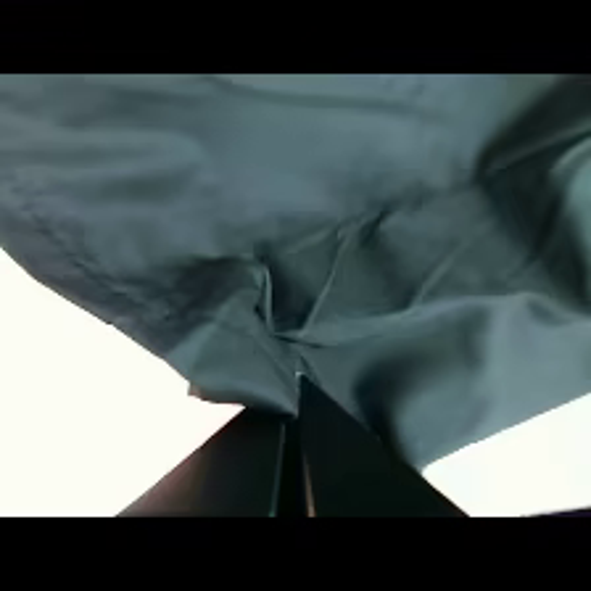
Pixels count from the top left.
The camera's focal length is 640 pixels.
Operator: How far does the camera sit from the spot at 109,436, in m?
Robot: Around 0.205m.
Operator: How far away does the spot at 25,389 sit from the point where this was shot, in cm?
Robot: Somewhere near 18.8cm.
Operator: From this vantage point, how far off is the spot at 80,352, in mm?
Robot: Its depth is about 190mm.
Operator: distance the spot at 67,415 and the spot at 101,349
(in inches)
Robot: Approximately 0.9in.
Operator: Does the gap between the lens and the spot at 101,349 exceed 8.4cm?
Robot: yep
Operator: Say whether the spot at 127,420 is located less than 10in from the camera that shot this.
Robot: yep
